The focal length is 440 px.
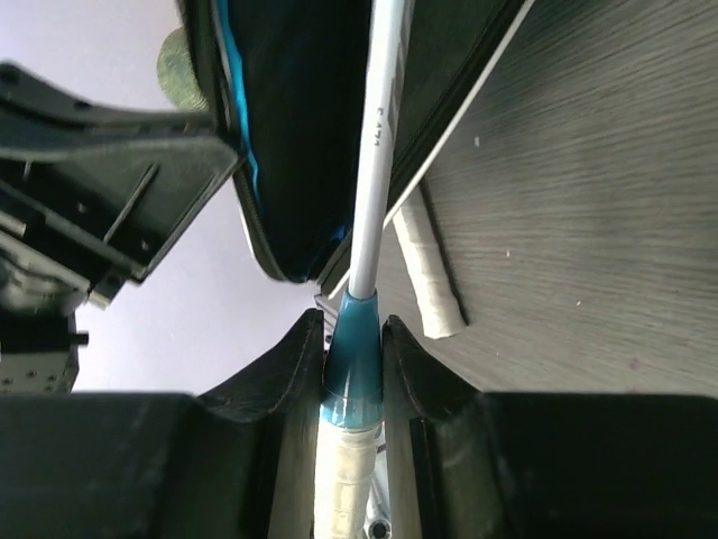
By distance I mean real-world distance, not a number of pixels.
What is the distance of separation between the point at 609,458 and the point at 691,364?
0.160m

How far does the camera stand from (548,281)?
0.699 feet

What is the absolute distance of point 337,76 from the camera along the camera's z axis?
0.504 feet

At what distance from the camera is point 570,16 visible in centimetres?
15.5

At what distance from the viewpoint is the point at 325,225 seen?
0.193 metres

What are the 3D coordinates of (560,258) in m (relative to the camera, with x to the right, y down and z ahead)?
(0.091, -0.005, 0.200)

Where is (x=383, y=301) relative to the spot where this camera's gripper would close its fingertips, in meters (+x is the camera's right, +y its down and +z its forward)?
(0.027, 0.017, 0.322)

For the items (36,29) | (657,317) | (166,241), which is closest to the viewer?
(657,317)

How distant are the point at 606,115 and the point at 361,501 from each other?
0.505 feet

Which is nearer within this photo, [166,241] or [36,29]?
[166,241]

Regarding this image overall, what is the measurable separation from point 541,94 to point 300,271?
12.8 centimetres

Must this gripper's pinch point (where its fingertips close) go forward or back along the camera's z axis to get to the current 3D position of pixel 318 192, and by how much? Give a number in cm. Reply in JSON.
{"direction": "forward", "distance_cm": 3.3}

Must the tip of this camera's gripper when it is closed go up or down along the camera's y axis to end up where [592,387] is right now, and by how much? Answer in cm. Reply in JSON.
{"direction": "down", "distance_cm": 3.8}

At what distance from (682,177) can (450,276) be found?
0.589 feet

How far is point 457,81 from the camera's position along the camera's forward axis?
0.149 m

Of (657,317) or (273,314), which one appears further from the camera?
(273,314)

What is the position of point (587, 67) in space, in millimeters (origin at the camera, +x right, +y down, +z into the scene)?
(81, -72, 155)

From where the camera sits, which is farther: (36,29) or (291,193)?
(36,29)

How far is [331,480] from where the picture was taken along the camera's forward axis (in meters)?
0.128

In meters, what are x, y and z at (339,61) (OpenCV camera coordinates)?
(-0.007, -0.071, 0.150)

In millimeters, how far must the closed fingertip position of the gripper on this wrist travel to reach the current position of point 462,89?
88

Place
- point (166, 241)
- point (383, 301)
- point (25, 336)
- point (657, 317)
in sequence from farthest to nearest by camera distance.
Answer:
point (383, 301) → point (25, 336) → point (166, 241) → point (657, 317)

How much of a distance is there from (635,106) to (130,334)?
0.842 metres

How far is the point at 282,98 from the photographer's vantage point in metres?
0.152

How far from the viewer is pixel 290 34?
0.453ft

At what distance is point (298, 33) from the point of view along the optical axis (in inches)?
5.46

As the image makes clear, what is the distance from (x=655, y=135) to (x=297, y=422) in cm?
14.1
